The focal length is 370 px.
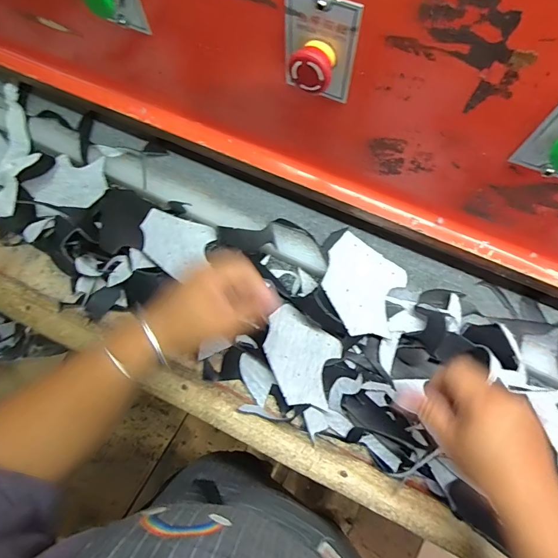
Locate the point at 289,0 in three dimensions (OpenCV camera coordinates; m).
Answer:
(0.008, -0.211, 0.285)

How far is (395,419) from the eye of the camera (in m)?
0.445

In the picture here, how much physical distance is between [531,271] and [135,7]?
49.8cm

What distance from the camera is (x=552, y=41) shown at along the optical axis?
23.8cm

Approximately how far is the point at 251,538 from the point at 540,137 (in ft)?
1.204

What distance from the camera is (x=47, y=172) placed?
54.6cm

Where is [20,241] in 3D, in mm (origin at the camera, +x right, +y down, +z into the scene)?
(-364, -52, 521)

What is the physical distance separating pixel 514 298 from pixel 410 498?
273 mm

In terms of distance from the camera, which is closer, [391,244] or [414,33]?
[414,33]

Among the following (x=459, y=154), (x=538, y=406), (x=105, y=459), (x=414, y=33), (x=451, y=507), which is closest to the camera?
(x=414, y=33)

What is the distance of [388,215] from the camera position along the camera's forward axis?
0.459m

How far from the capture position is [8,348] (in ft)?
3.598

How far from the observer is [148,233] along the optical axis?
518 mm

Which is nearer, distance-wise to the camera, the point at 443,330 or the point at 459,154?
the point at 459,154

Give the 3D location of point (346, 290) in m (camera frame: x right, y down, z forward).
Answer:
(0.086, 0.015, 0.480)

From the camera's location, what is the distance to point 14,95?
57.8 centimetres

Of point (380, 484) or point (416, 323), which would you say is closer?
point (380, 484)

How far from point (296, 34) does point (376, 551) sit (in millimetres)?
1316

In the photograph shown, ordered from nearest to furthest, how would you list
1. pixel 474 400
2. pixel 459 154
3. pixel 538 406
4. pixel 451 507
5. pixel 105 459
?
pixel 474 400 < pixel 459 154 < pixel 451 507 < pixel 538 406 < pixel 105 459

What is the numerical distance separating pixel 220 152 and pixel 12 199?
0.954 ft

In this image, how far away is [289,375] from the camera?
45.1cm

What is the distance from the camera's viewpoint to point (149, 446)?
48.28 inches

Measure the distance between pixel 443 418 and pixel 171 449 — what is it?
1.133 metres
